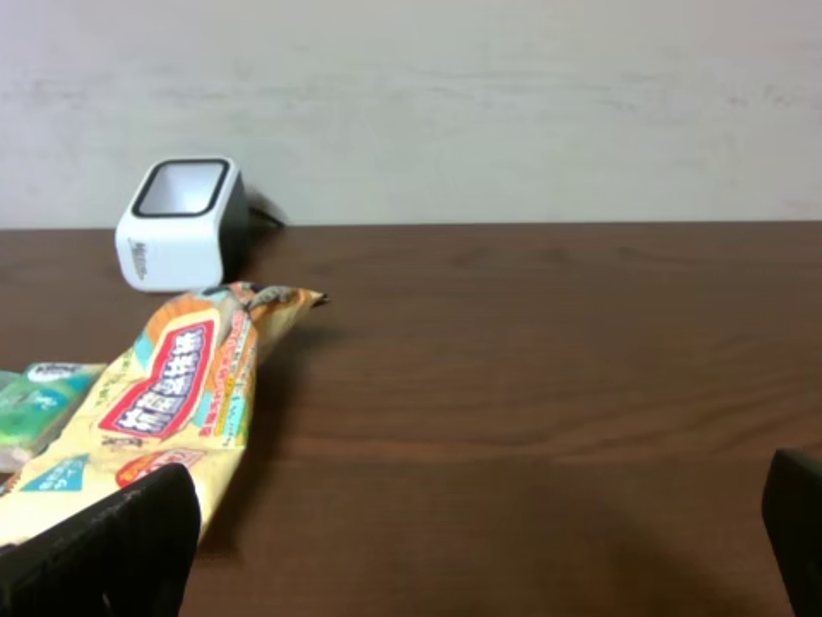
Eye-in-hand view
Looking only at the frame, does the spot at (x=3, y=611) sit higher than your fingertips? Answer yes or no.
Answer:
No.
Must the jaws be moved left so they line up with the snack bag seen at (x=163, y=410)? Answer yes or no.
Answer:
yes
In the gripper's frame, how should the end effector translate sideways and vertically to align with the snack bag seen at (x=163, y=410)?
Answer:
You'd move 17.1 centimetres to the left and 10.9 centimetres down.
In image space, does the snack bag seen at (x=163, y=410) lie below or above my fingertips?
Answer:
In the picture, the snack bag seen at (x=163, y=410) is above the fingertips.
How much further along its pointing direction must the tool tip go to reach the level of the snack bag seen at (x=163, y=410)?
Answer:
18.2 centimetres ahead.
